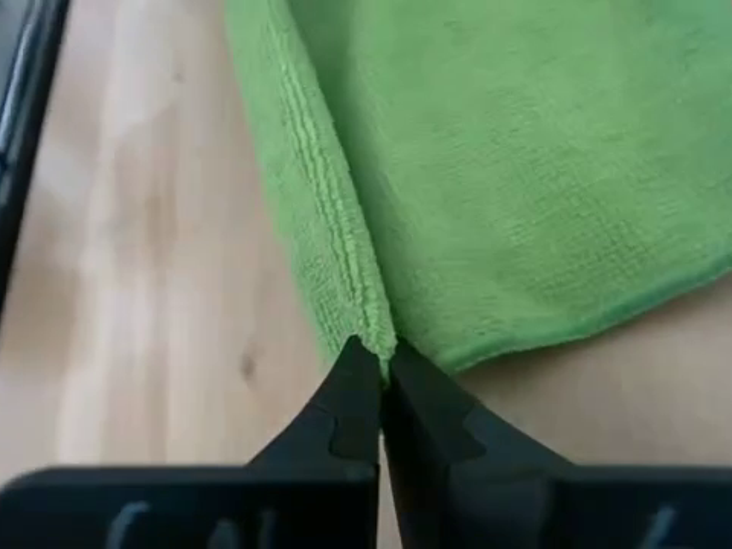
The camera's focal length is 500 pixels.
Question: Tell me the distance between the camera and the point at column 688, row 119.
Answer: 112 millimetres

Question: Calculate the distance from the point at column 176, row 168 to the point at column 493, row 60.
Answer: 122 millimetres

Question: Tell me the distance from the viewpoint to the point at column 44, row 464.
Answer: 157 millimetres

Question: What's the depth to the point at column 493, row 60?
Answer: 142 millimetres

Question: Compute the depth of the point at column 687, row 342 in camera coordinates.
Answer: 100 millimetres

